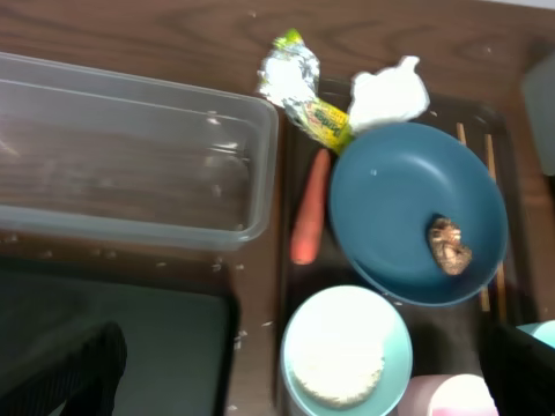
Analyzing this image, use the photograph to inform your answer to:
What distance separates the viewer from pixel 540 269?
435 millimetres

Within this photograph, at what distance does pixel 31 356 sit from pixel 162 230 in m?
0.166

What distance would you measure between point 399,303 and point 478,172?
0.175 metres

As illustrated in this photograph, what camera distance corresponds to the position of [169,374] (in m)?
0.348

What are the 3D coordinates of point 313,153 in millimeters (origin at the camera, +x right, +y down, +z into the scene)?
(43, -64, 437)

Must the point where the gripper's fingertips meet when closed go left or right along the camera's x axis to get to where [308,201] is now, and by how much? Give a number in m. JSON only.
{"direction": "right", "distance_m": 0.027}

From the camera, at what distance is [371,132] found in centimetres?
40.4

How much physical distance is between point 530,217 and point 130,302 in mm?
477

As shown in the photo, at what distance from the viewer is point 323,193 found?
40.3 centimetres

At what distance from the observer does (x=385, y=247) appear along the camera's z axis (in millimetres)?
412

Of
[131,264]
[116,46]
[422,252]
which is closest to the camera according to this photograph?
[131,264]

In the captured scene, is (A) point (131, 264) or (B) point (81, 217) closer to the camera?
(B) point (81, 217)

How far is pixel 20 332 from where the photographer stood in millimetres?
345

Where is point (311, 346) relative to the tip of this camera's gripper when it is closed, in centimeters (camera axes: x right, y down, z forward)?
(2.7, 9.9, 26.5)

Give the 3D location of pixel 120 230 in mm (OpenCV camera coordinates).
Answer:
(-126, 18, 315)

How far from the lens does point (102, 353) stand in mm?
87

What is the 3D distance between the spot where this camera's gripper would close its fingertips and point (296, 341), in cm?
27.5

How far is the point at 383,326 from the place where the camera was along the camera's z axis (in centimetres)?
35.5

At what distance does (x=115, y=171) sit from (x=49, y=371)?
36.0cm

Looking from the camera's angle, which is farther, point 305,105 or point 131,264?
point 305,105

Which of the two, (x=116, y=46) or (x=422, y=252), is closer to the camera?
(x=422, y=252)

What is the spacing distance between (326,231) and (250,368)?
15.8 cm

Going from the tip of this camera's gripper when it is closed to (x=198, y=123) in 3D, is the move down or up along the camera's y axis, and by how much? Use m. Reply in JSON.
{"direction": "up", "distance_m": 0.118}

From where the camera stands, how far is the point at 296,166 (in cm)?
42.9

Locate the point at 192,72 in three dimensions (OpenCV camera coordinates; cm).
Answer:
(-10.0, -16.1, 45.4)

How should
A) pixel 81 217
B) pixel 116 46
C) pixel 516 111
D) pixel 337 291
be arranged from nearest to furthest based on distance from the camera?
pixel 81 217 < pixel 337 291 < pixel 116 46 < pixel 516 111
